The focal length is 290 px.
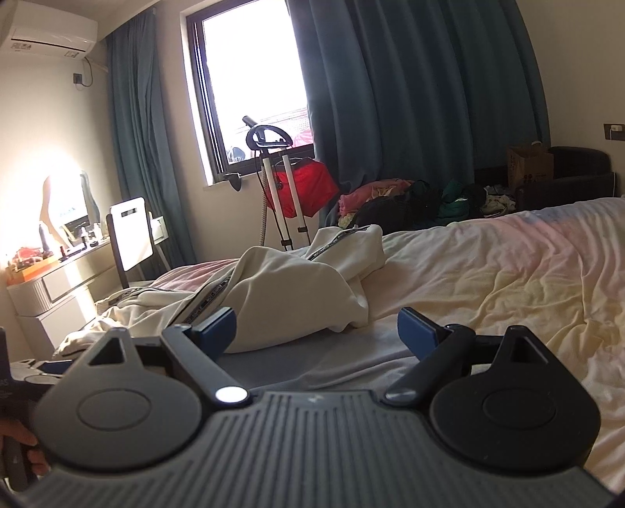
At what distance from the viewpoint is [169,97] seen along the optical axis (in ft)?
5.62

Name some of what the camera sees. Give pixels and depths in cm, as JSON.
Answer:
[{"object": "humped leg fabric", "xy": [296, 289], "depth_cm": 41.6}]

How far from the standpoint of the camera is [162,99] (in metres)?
1.72

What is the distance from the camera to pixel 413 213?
1.16 m

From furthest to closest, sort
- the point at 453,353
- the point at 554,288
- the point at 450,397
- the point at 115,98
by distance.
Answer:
1. the point at 115,98
2. the point at 554,288
3. the point at 453,353
4. the point at 450,397

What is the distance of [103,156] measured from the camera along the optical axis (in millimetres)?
1654

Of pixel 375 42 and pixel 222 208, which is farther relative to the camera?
pixel 222 208

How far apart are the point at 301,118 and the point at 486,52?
129.8 centimetres

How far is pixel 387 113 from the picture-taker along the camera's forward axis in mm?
1525

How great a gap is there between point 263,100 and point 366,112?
28.14 inches

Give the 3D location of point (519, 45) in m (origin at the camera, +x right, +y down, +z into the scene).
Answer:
(1.309, -1.280, 1.212)

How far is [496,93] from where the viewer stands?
136.8 cm

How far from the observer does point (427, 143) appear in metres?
1.54

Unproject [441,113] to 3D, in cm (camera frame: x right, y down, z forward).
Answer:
(71.4, -74.4, 146.5)

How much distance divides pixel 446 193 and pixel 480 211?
0.18 meters

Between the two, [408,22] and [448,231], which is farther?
[408,22]

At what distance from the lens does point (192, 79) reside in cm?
171.1

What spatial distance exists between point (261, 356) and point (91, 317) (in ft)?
4.09
